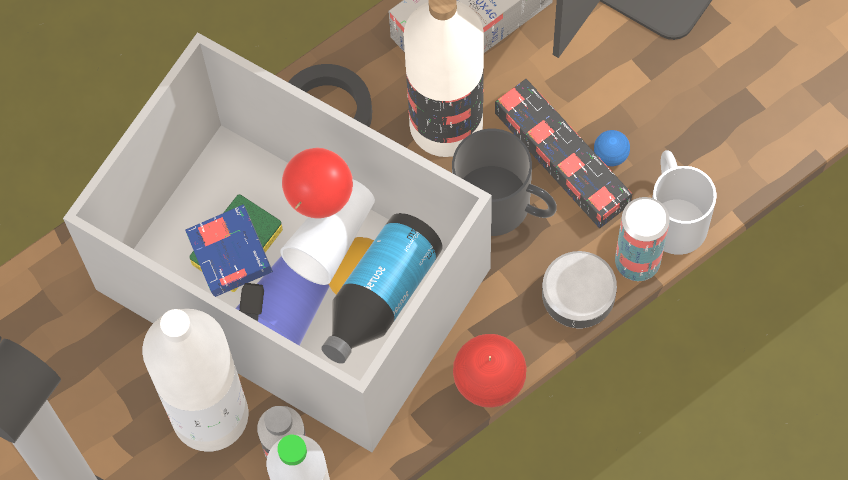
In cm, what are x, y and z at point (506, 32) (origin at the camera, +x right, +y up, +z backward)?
(10.0, 25.1, -264.6)

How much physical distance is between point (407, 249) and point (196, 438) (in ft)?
1.047

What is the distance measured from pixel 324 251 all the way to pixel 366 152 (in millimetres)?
122

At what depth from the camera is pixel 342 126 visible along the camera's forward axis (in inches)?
94.04

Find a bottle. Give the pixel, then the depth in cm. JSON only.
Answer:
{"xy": [196, 379], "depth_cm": 225.0}

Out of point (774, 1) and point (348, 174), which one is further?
point (774, 1)

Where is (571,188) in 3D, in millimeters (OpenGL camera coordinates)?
(172, 60, -2552)

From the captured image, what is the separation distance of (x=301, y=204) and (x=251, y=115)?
0.667 ft

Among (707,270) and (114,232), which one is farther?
(707,270)

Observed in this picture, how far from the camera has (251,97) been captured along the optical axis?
97.39 inches

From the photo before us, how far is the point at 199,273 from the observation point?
254.8cm

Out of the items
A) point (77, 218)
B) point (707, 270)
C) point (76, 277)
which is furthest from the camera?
point (707, 270)

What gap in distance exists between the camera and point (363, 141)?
2.392 meters

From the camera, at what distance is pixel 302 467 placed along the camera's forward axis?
90.62 inches

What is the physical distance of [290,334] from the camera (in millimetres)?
2446

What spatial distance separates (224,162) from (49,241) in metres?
0.226

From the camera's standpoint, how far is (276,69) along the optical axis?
333.6cm

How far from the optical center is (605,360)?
3152 mm

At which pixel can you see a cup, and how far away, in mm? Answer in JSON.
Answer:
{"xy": [327, 238], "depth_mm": 2393}
